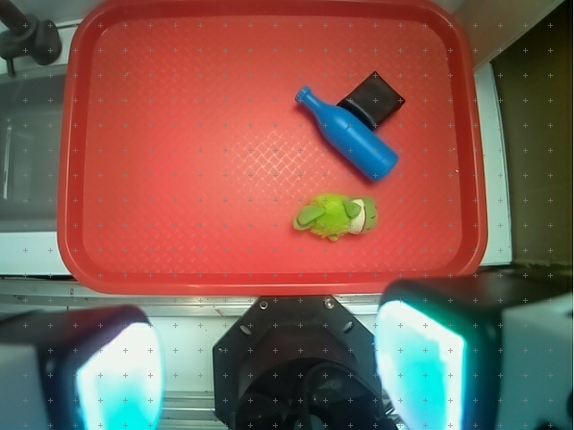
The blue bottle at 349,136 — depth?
26.2 cm.
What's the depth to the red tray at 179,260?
28.1 cm.
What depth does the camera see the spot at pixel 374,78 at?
26.9 cm.
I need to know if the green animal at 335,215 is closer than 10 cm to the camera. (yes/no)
No.
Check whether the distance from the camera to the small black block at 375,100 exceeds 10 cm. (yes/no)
Yes.
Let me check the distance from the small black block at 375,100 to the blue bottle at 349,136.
4.4 cm.
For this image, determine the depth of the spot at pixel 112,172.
28.3 cm.
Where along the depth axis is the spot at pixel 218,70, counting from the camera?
29.1 cm.
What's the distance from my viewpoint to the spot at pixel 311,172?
28.8 cm.
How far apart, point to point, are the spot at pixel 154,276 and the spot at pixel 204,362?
9.5 cm.
